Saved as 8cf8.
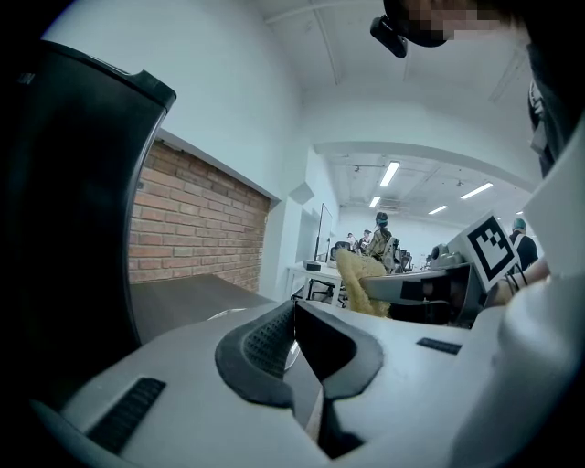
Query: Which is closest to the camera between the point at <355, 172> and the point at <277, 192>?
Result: the point at <277, 192>
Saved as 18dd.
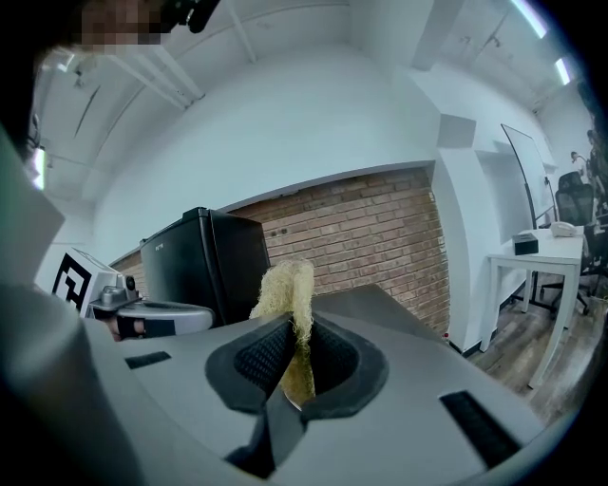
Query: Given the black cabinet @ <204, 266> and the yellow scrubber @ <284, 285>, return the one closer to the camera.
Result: the yellow scrubber
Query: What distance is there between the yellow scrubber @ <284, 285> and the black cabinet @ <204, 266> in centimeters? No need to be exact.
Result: ~32 cm
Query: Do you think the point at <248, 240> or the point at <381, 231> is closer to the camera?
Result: the point at <248, 240>
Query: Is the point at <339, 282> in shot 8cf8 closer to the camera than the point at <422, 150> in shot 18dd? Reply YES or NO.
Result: NO
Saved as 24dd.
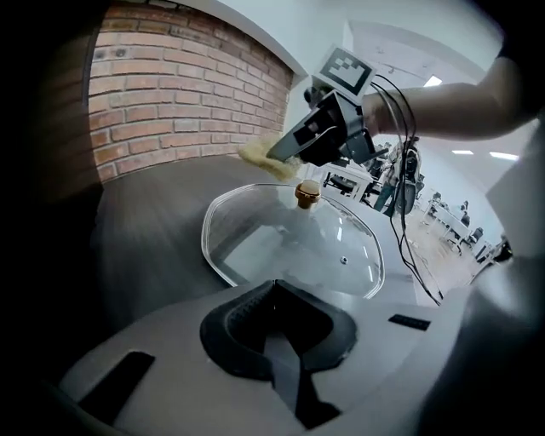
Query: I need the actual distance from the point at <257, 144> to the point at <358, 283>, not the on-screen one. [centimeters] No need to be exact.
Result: ~24 cm
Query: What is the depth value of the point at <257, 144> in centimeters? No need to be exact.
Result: ~18 cm
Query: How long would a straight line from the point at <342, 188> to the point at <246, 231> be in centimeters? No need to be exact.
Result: ~213 cm
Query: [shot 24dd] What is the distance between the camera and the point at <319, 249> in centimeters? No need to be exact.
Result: ~17 cm
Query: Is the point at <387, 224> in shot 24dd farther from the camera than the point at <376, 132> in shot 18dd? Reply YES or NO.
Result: NO
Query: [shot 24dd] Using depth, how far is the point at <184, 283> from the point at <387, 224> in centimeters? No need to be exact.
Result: ~44 cm
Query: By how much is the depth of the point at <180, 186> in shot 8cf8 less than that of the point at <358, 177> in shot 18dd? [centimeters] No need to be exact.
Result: 27 cm
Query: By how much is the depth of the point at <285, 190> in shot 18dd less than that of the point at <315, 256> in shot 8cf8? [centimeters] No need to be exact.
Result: 134 cm
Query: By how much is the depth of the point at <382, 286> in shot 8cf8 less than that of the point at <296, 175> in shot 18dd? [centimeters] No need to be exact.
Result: 62 cm
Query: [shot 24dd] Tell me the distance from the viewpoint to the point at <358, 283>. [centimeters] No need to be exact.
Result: ~13 cm
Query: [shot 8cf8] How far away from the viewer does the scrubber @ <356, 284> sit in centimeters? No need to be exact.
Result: ~15 cm
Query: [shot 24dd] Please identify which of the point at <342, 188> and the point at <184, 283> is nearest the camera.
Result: the point at <184, 283>
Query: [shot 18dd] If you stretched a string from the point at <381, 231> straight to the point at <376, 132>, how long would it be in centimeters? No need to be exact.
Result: ~63 cm
